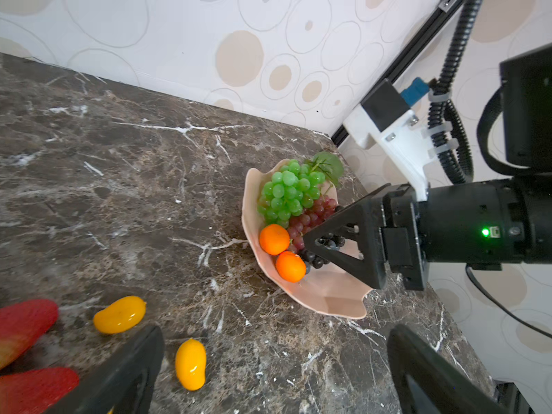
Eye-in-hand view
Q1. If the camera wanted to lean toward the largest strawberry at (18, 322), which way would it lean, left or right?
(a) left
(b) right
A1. (a) left

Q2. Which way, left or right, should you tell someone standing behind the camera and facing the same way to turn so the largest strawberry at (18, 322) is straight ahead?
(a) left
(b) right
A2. (a) left

